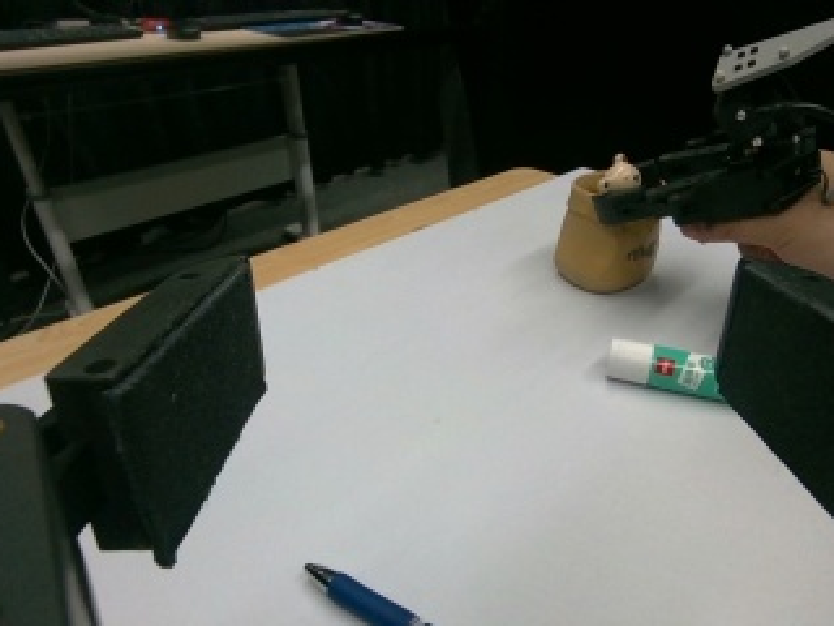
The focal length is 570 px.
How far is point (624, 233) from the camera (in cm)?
42.8
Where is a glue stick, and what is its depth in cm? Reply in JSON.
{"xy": [668, 369], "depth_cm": 34.1}
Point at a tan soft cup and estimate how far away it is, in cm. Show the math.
Location: (605, 254)
Edge pixels: (564, 224), (658, 248)
Apparent span = √((658 − 564)² + (248 − 224)²) = 97 px
Real span ≈ 7.7 cm
Distance = focal length × real span ÷ apparent span = 570 × 7.7 ÷ 97 = 45.2 cm
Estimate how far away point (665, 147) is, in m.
1.046
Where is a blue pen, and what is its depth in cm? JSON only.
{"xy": [342, 585], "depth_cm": 23.3}
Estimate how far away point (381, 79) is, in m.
2.437
